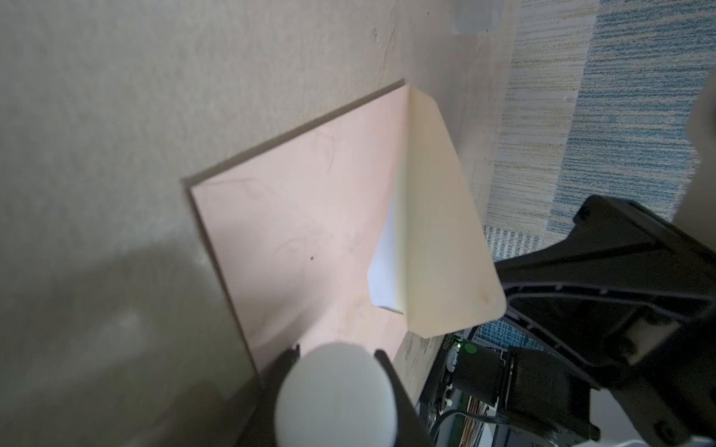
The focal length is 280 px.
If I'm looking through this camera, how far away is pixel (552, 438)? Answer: approximately 0.318 metres
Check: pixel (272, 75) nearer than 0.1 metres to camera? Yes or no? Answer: yes
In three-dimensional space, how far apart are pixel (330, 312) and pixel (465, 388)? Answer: approximately 0.332 metres
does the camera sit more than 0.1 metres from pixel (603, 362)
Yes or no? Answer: yes
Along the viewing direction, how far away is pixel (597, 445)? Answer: approximately 0.307 metres
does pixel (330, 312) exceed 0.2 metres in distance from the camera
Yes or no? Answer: no
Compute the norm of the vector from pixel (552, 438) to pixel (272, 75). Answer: approximately 0.409 metres
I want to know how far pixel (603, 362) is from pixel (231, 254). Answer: approximately 0.174 metres
